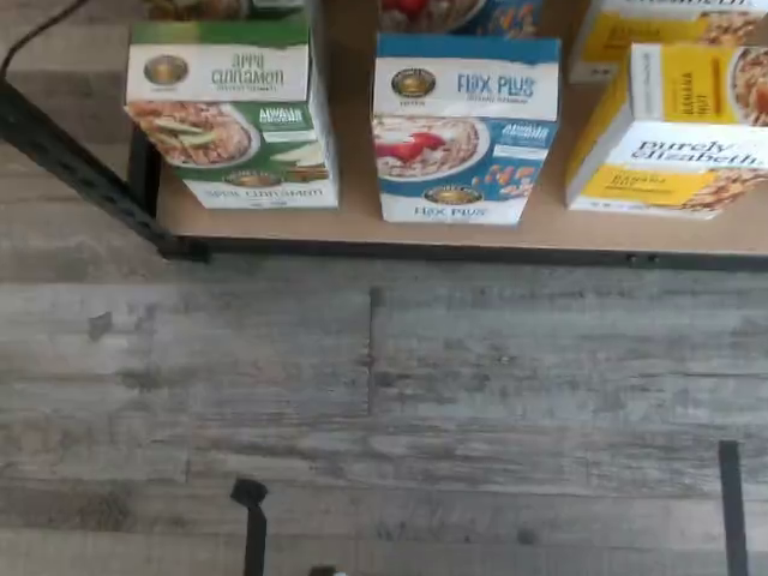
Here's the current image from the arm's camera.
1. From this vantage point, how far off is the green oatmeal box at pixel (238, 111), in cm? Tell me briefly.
It's about 48.8 centimeters away.
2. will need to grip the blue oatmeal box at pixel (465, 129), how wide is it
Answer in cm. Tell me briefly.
Best guess: 12.3 centimeters.
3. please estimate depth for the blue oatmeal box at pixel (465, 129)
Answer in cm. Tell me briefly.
49.3 centimeters.
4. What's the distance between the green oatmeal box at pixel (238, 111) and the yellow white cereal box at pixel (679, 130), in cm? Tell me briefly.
It comes to 29.6 centimeters.
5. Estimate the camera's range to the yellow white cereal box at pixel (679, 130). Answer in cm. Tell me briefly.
Depth: 48.7 centimeters.
